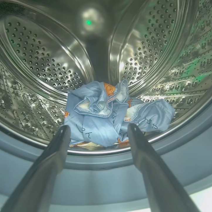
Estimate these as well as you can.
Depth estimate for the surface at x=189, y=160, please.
158 mm.
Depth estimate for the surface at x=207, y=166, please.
141 mm.
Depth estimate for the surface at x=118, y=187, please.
182 mm.
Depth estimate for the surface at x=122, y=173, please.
195 mm.
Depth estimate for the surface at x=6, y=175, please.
162 mm.
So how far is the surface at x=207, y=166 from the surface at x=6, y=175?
214 mm.
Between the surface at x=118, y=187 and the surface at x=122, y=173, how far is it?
18 mm.
